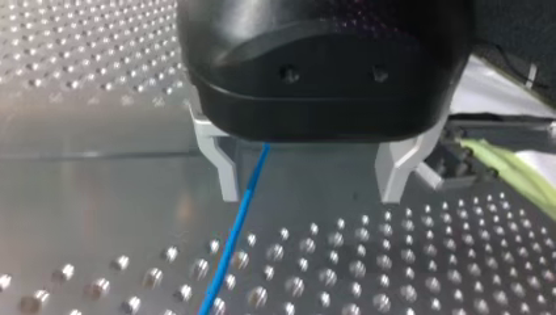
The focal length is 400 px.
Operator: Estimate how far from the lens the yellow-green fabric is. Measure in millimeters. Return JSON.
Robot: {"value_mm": 365}
